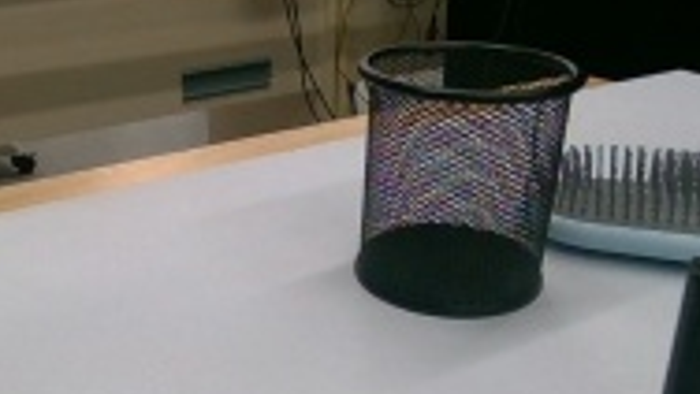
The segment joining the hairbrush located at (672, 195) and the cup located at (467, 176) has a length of 16.0 centimeters.
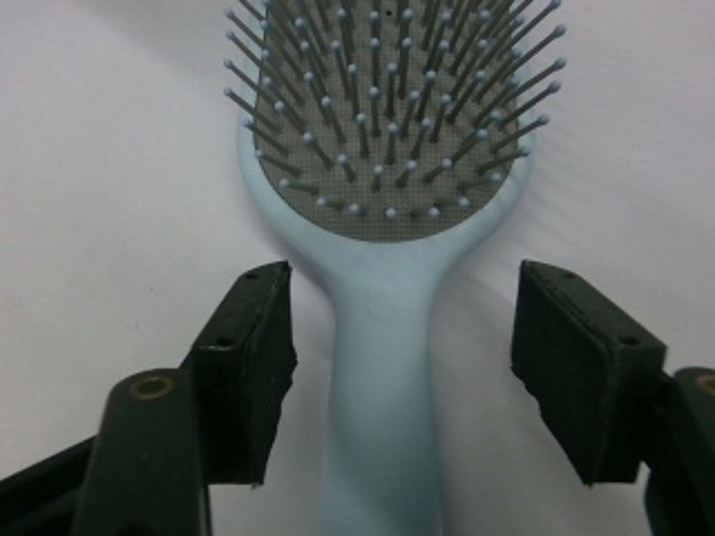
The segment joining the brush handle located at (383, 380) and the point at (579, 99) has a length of 10.0 centimeters.
